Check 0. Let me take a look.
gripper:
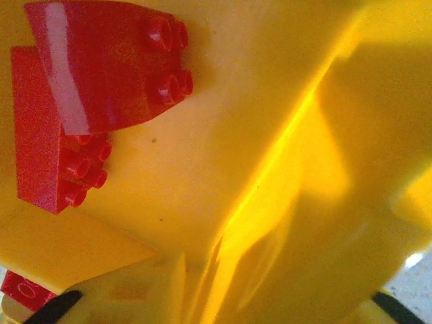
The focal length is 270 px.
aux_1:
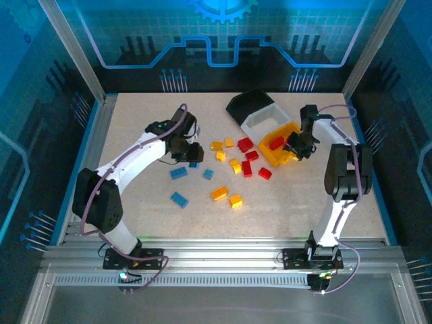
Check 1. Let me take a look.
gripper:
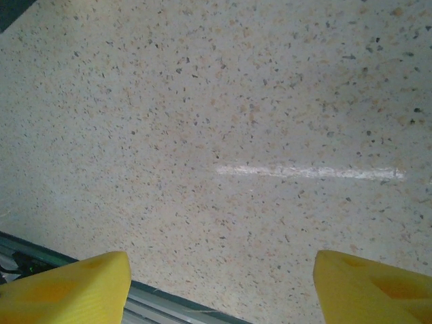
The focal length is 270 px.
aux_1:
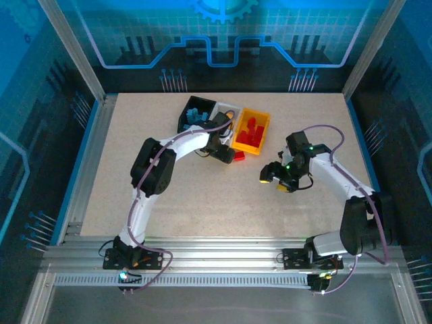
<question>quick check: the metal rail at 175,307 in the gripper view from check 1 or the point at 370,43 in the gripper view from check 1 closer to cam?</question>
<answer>point at 370,43 in the gripper view from check 1</answer>
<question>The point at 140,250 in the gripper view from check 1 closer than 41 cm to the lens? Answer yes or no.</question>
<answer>Yes</answer>
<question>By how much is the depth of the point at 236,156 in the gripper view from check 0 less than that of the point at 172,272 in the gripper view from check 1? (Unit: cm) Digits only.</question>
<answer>15.8</answer>
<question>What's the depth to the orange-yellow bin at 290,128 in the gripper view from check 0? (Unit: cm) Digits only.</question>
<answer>10.4</answer>
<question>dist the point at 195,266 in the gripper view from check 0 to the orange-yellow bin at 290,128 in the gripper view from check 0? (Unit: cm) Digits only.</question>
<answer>9.4</answer>
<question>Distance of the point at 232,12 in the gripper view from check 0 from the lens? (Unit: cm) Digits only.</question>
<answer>9.3</answer>
